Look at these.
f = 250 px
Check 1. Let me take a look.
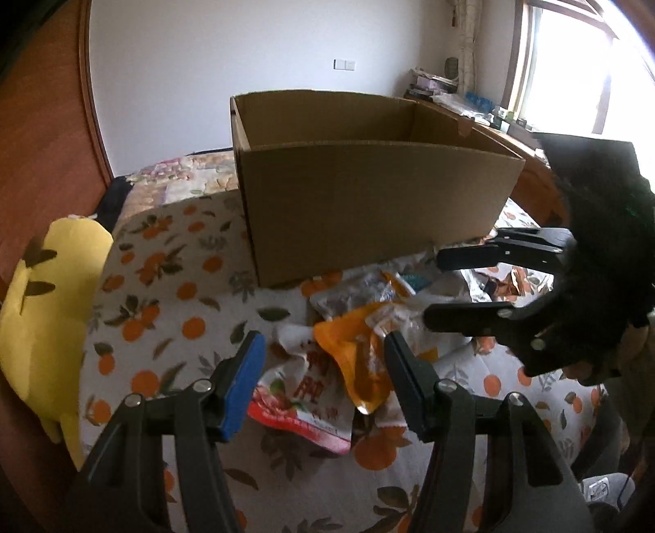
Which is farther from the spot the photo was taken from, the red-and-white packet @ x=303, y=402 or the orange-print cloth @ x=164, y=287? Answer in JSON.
{"estimate": "orange-print cloth"}
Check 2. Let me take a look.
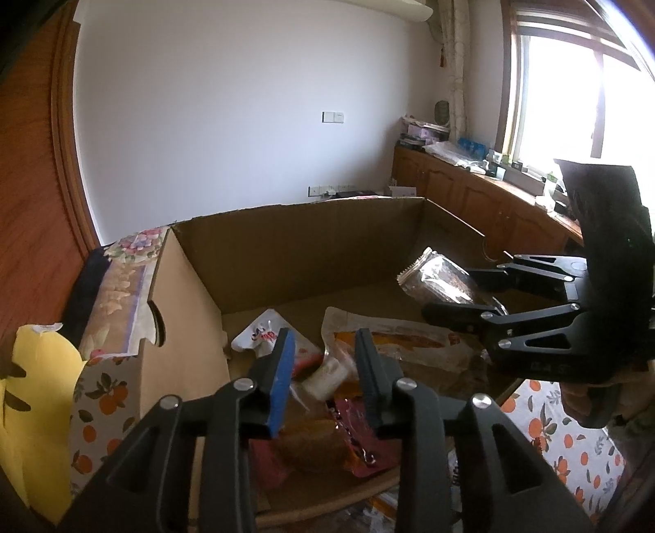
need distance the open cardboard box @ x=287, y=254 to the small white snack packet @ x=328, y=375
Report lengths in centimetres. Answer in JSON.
{"estimate_cm": 13.4}
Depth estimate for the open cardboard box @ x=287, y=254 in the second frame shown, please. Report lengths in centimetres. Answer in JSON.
{"estimate_cm": 27.0}
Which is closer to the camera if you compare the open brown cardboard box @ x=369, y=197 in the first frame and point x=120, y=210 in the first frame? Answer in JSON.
{"estimate": "open brown cardboard box @ x=369, y=197 in the first frame"}
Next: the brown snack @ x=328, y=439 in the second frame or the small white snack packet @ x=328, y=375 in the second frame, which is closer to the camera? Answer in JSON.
{"estimate": "brown snack"}
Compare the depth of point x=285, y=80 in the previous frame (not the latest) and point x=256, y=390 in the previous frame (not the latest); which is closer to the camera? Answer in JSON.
{"estimate": "point x=256, y=390 in the previous frame (not the latest)"}
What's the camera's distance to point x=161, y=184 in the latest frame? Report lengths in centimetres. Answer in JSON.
{"estimate_cm": 142.5}
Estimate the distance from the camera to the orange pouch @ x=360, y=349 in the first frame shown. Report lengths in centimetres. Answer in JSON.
{"estimate_cm": 15.1}
